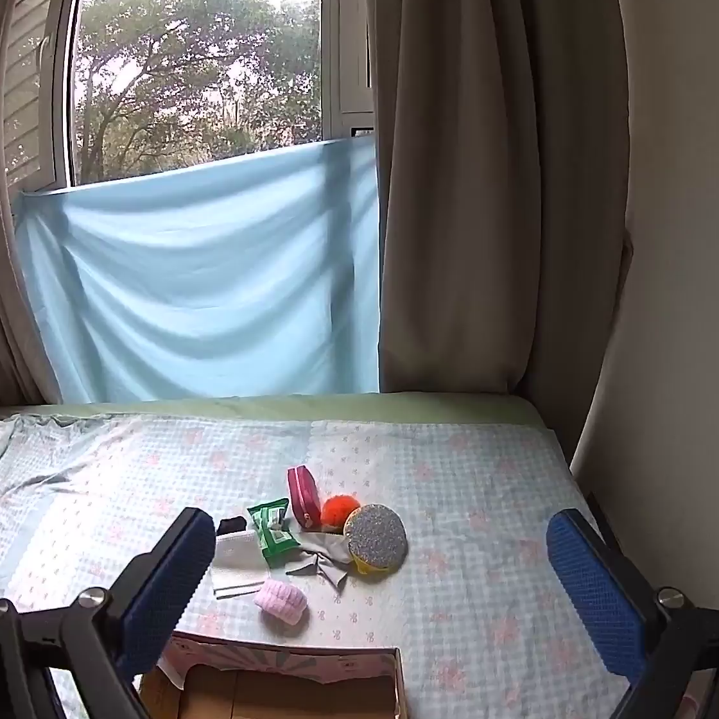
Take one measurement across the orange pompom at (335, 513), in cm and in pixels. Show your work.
True span ≈ 7.4 cm
Edges: (323, 530), (349, 494)
Apparent span = √((349 - 323)² + (530 - 494)²) = 44 px
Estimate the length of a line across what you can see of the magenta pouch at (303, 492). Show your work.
True span ≈ 11.8 cm
Edges: (298, 465), (311, 531)
Apparent span = √((311 - 298)² + (531 - 465)²) = 67 px
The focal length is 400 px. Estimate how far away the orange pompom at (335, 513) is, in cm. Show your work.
Depth = focal length × true span / apparent span = 400 × 7.4 / 44 = 67.3 cm
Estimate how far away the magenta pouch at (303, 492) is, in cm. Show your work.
Depth = focal length × true span / apparent span = 400 × 11.8 / 67 = 70.4 cm
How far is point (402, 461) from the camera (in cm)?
78.6
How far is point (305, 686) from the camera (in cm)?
41.9
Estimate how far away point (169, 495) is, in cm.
70.4
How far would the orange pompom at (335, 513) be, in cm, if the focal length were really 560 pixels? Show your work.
Depth = focal length × true span / apparent span = 560 × 7.4 / 44 = 94.2 cm
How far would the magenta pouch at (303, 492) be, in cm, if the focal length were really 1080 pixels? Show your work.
Depth = focal length × true span / apparent span = 1080 × 11.8 / 67 = 190.2 cm
